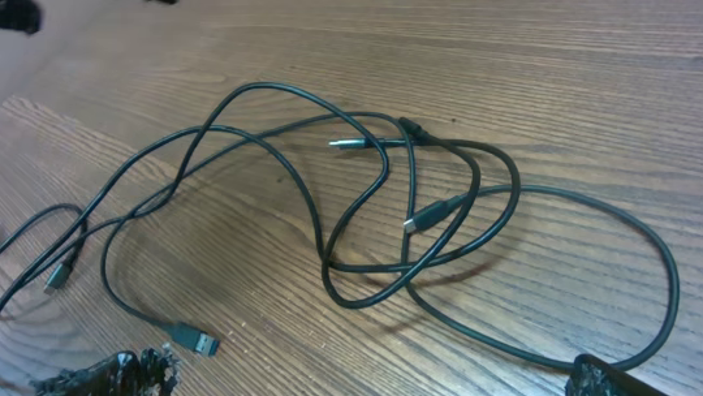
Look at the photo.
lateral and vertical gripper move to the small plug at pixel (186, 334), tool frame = Left 12.7cm, down 12.8cm.
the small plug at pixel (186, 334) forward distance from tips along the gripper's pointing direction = 16.6cm.
